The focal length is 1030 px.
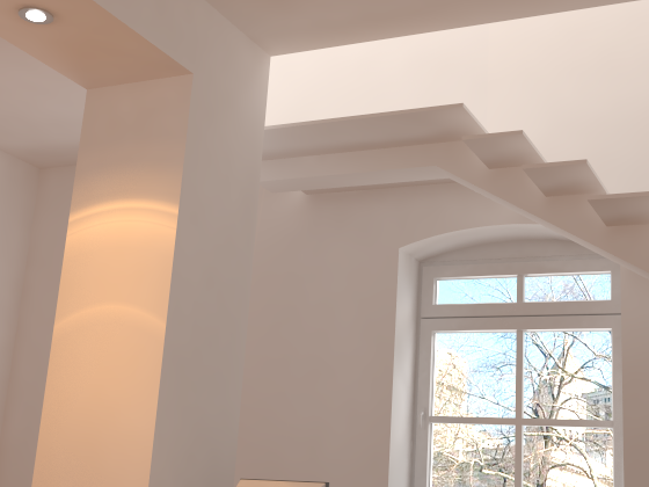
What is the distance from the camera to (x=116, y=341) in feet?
15.1

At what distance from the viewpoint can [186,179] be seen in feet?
15.5

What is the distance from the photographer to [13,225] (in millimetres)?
7432

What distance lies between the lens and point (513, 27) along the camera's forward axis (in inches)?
248

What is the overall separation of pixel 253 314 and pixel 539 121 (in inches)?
84.5

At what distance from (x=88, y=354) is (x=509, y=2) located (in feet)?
8.29

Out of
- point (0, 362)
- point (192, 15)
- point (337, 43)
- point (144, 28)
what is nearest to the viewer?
point (144, 28)

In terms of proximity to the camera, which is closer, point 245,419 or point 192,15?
point 192,15

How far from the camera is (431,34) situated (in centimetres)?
654

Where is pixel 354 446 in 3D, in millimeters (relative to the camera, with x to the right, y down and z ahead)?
(172, 1187, 6050)

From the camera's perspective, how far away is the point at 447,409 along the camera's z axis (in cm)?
805

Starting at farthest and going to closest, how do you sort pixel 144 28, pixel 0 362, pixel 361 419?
pixel 0 362, pixel 361 419, pixel 144 28

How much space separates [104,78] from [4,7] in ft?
2.46

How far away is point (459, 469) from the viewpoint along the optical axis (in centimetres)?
790

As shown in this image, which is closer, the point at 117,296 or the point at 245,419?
the point at 117,296

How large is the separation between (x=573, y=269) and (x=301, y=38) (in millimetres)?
2149

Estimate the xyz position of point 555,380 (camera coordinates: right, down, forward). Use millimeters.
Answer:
(1726, 1024, 7753)

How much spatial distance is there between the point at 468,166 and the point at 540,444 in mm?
3040

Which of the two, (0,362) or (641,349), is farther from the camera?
(0,362)

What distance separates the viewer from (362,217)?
21.0ft

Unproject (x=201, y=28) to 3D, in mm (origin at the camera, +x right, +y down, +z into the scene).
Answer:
(-593, -1032, 4892)

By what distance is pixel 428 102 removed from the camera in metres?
6.42

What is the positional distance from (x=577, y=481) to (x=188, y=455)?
3848 mm
